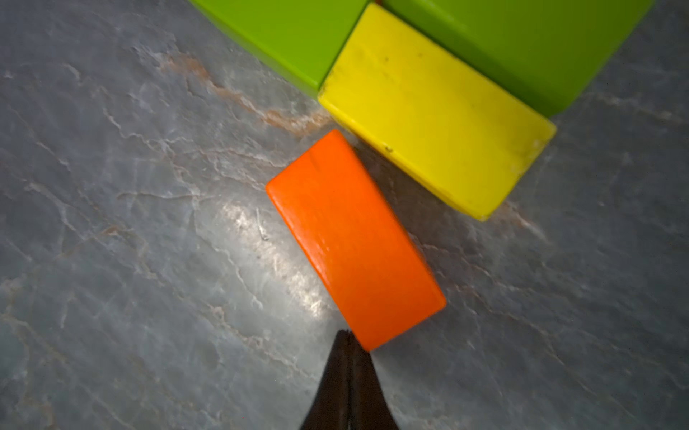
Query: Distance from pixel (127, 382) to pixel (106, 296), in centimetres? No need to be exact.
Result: 5 centimetres
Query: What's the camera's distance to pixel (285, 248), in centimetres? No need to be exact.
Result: 11 centimetres
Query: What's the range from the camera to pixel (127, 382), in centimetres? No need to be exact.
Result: 13 centimetres
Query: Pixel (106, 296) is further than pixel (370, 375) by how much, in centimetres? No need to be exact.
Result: 6 centimetres
